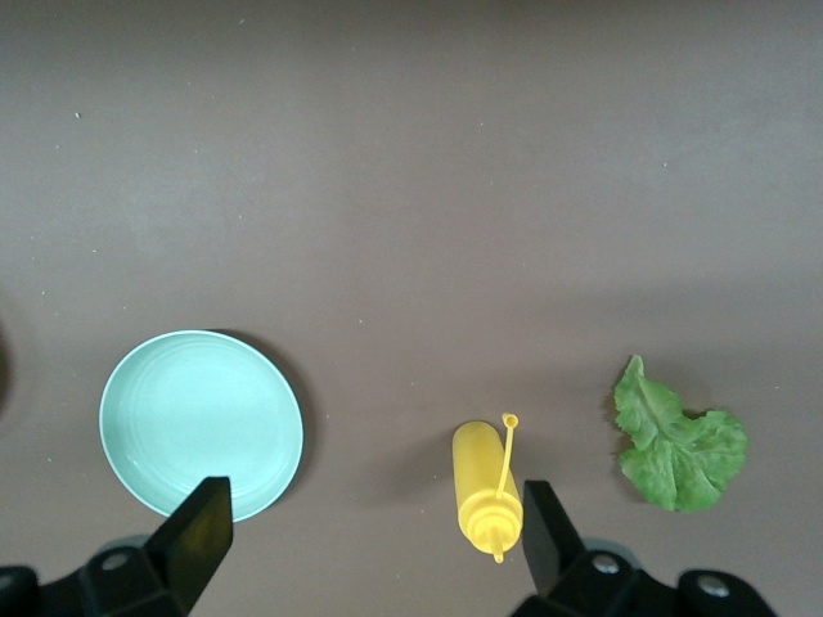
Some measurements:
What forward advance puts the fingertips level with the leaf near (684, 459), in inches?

~11.8 inches

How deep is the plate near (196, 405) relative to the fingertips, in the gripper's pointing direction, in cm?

~32.4 centimetres

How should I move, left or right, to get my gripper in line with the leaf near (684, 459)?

Right

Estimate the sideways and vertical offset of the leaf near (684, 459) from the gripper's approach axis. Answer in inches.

10.8 inches right, 4.7 inches down

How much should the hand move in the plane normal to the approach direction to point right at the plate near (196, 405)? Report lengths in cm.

20.3 centimetres left, 7.2 centimetres down

